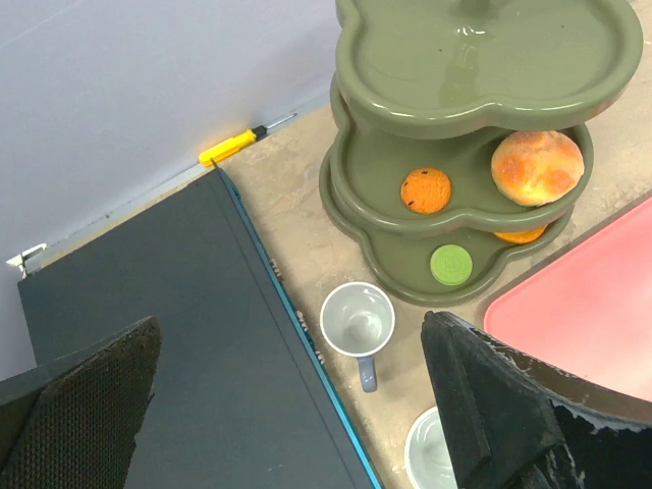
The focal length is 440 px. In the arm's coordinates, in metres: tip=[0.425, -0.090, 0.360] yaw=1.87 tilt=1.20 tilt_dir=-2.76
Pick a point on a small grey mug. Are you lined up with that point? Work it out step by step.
Small grey mug: pixel (358, 313)
Going straight down, the gripper lands at: (372, 381)
Offset right in the image: about -0.009 m
Offset up in the image: about 0.061 m
Image right, in the arm's axes = (cos(yaw), sin(yaw)) = (cos(1.87), sin(1.87)) = (-0.295, 0.956)
Image up, in the arm's axes = (-sin(yaw), cos(yaw)) = (-0.956, -0.295)
Move = offset right * image right + offset up * image up = -0.009 * (-0.295, 0.956) + 0.061 * (-0.956, -0.295) = (-0.056, -0.027) m
New position = tip + move = (0.425, -0.090) + (-0.056, -0.027) = (0.369, -0.117) m
Distance to move = sqrt((-0.056)^2 + (-0.027)^2) = 0.062 m
Lined up (within 0.02 m)? 0.062 >= 0.02, so no
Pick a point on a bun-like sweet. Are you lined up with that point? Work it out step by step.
Bun-like sweet: pixel (538, 162)
Going straight down, the gripper lands at: (372, 381)
Offset right in the image: about 0.141 m
Offset up in the image: about 0.150 m
Image right, in the arm's axes = (cos(yaw), sin(yaw)) = (cos(1.87), sin(1.87)) = (-0.295, 0.956)
Image up, in the arm's axes = (-sin(yaw), cos(yaw)) = (-0.956, -0.295)
Move = offset right * image right + offset up * image up = 0.141 * (-0.295, 0.956) + 0.150 * (-0.956, -0.295) = (-0.185, 0.091) m
New position = tip + move = (0.425, -0.090) + (-0.185, 0.091) = (0.240, 0.001) m
Distance to move = sqrt((-0.185)^2 + 0.091^2) = 0.206 m
Lined up (within 0.02 m)? 0.206 >= 0.02, so no
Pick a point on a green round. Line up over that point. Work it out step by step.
Green round: pixel (450, 264)
Going straight down, the gripper lands at: (372, 381)
Offset right in the image: about 0.086 m
Offset up in the image: about 0.125 m
Image right, in the arm's axes = (cos(yaw), sin(yaw)) = (cos(1.87), sin(1.87)) = (-0.295, 0.956)
Image up, in the arm's axes = (-sin(yaw), cos(yaw)) = (-0.956, -0.295)
Move = offset right * image right + offset up * image up = 0.086 * (-0.295, 0.956) + 0.125 * (-0.956, -0.295) = (-0.145, 0.045) m
New position = tip + move = (0.425, -0.090) + (-0.145, 0.045) = (0.280, -0.045) m
Distance to move = sqrt((-0.145)^2 + 0.045^2) = 0.152 m
Lined up already (within 0.02 m)? 0.152 >= 0.02, so no
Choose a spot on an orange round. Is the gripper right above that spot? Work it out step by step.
Orange round: pixel (427, 188)
Going straight down, the gripper lands at: (372, 381)
Offset right in the image: about 0.059 m
Offset up in the image: about 0.148 m
Image right, in the arm's axes = (cos(yaw), sin(yaw)) = (cos(1.87), sin(1.87)) = (-0.295, 0.956)
Image up, in the arm's axes = (-sin(yaw), cos(yaw)) = (-0.956, -0.295)
Move = offset right * image right + offset up * image up = 0.059 * (-0.295, 0.956) + 0.148 * (-0.956, -0.295) = (-0.159, 0.013) m
New position = tip + move = (0.425, -0.090) + (-0.159, 0.013) = (0.266, -0.077) m
Distance to move = sqrt((-0.159)^2 + 0.013^2) = 0.160 m
Lined up (within 0.02 m)? 0.160 >= 0.02, so no
